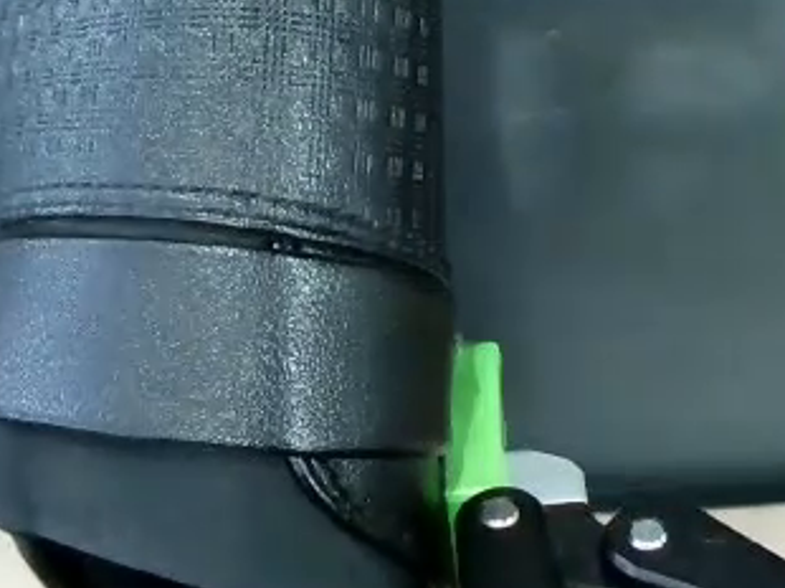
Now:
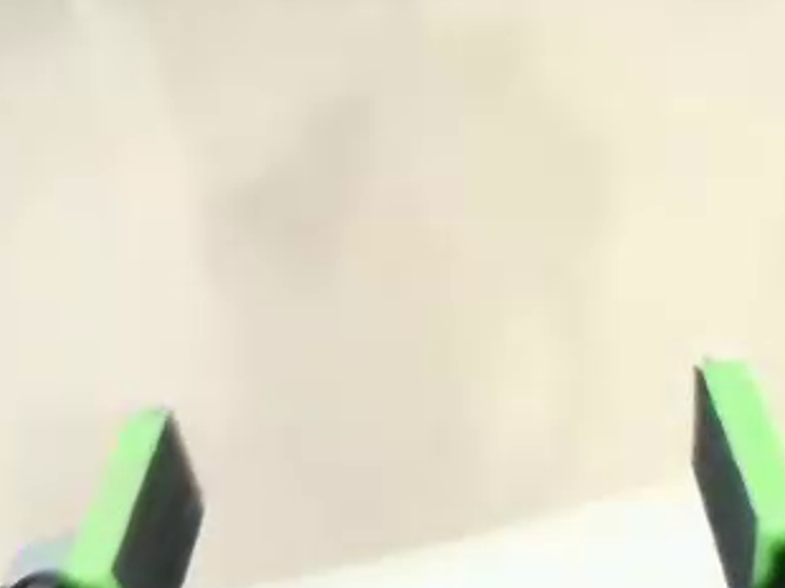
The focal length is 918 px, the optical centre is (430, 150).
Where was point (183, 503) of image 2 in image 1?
on the gripper
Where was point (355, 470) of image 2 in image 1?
out of view
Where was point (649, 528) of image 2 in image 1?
out of view
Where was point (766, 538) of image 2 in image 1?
on the gripper
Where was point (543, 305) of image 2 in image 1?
out of view
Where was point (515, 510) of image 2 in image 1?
out of view
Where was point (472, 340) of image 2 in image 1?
out of view
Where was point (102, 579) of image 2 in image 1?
on the gripper
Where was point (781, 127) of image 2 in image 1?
out of view
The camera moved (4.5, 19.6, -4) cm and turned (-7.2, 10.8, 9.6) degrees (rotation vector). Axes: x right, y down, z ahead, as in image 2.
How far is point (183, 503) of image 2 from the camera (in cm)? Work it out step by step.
In image 1: it moves with the camera, so can't triangulate
Depth by eye ≈ 13.1 cm
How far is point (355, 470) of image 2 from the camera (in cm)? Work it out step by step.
In image 1: out of view, so can't triangulate
Depth by eye ≈ 38.6 cm
